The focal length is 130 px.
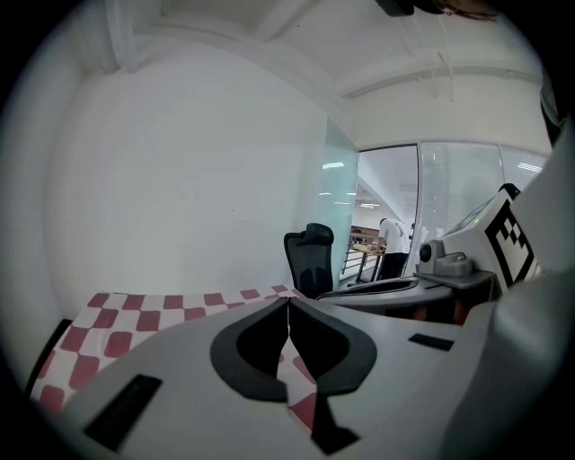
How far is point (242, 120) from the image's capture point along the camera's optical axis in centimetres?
87.1

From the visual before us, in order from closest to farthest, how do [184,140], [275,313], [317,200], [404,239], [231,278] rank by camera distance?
[275,313] < [184,140] < [231,278] < [317,200] < [404,239]

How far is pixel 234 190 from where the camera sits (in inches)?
37.98

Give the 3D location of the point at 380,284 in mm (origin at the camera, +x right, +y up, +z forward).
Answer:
(90, -52, 112)

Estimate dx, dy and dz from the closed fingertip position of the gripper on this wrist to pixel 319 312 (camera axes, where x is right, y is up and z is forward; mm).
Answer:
(12, 1, -32)

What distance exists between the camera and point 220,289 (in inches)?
38.88

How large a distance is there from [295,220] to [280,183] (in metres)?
0.392

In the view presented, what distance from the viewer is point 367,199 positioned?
304.8 centimetres

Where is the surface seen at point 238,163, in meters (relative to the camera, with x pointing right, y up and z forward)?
(-0.376, 0.511, 0.938)

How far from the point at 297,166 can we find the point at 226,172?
702 mm

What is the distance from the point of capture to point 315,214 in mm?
1494

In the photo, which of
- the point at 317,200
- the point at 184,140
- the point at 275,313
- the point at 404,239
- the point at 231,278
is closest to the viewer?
the point at 275,313

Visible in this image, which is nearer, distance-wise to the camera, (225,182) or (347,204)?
(225,182)

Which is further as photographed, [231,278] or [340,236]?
[340,236]

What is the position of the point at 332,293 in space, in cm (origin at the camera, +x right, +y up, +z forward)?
(4.0, -5.6, 11.2)

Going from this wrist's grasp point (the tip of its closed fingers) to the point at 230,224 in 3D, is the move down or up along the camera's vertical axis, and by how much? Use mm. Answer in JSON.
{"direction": "up", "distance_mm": 104}

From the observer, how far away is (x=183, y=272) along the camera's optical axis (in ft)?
2.641

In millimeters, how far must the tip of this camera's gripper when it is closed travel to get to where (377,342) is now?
75

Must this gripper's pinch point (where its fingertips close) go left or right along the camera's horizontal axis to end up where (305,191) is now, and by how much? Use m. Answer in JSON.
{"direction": "right", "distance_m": 0.171}

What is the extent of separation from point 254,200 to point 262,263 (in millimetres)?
564

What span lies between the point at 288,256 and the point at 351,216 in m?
1.453

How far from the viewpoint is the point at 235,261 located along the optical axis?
1047mm

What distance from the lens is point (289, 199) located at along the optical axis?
1.289 m

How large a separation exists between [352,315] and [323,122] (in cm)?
197.0

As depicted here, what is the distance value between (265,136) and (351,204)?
59.09 inches

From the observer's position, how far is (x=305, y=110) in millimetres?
1214

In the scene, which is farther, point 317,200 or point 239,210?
point 317,200
